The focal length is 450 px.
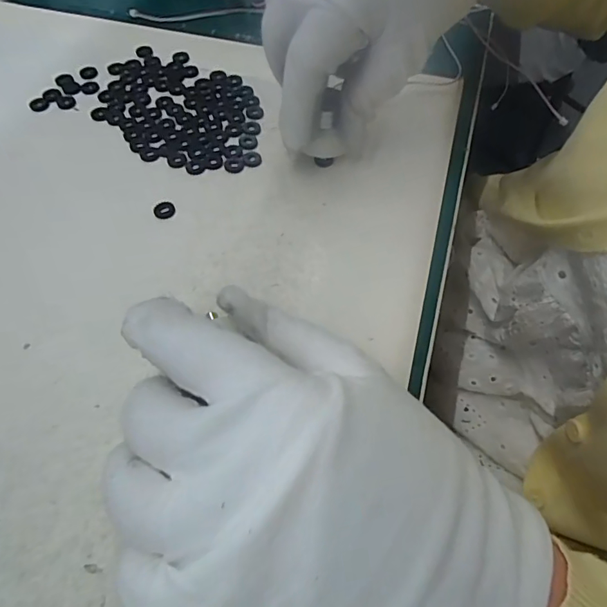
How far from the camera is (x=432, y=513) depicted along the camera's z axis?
123 millimetres

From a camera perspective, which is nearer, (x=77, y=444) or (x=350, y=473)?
(x=350, y=473)

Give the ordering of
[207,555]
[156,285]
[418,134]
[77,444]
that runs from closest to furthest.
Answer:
1. [207,555]
2. [77,444]
3. [156,285]
4. [418,134]

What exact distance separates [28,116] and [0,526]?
231 millimetres

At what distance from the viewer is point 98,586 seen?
6.22 inches

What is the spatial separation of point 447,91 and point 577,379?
0.635ft

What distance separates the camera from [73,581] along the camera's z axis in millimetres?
159

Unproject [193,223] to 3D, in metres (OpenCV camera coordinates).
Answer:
(-0.056, -0.041, 0.238)

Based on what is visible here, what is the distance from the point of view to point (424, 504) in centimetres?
12.3

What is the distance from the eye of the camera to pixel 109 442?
0.602 feet

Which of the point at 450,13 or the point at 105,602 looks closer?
the point at 105,602

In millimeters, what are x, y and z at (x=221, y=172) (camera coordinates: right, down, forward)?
(-44, -73, 254)

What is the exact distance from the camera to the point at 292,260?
22.5cm

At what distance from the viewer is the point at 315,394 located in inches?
5.26

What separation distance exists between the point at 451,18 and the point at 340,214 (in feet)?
0.333

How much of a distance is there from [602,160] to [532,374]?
0.154 m

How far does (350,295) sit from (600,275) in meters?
0.117

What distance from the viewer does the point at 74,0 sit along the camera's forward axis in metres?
0.351

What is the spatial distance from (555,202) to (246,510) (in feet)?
0.699

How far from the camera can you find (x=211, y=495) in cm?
12.5

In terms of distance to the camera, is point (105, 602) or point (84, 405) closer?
point (105, 602)

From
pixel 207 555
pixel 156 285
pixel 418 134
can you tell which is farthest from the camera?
pixel 418 134

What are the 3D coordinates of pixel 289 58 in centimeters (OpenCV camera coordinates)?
(-0.6, -11.1, 20.8)
